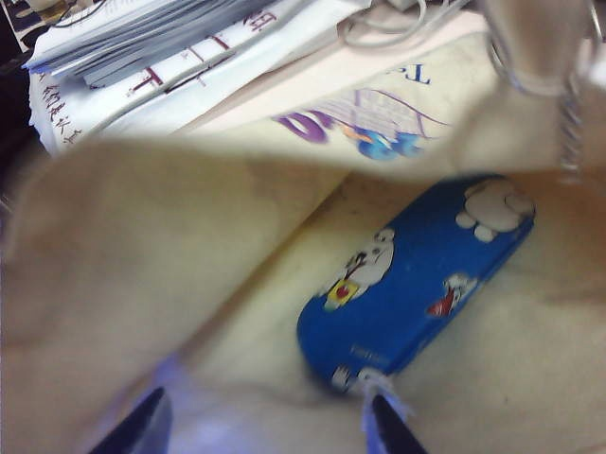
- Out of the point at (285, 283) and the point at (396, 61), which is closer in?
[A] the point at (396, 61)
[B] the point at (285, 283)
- [B]
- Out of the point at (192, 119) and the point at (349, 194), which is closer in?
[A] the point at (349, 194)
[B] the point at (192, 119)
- [A]
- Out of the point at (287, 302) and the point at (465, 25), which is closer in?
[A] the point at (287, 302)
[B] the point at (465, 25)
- [A]
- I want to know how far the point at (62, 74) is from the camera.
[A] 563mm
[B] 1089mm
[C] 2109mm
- [A]
